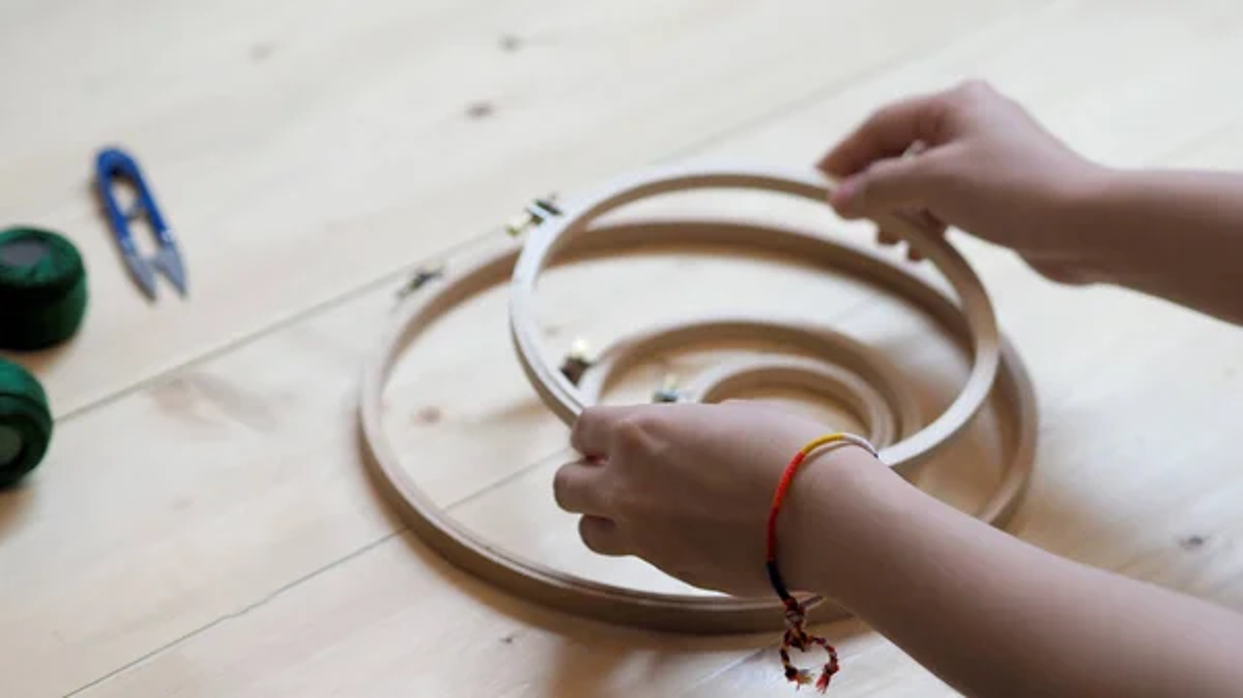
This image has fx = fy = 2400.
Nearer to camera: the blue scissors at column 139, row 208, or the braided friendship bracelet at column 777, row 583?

the braided friendship bracelet

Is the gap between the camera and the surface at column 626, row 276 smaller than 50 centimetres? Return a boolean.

false

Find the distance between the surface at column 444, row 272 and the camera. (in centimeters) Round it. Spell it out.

one hundred fifteen centimetres

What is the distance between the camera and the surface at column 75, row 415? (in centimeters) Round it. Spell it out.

one hundred seven centimetres

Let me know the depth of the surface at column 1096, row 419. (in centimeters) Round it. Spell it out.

one hundred nine centimetres

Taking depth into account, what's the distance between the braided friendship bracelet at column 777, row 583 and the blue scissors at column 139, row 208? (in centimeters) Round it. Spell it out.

forty-four centimetres

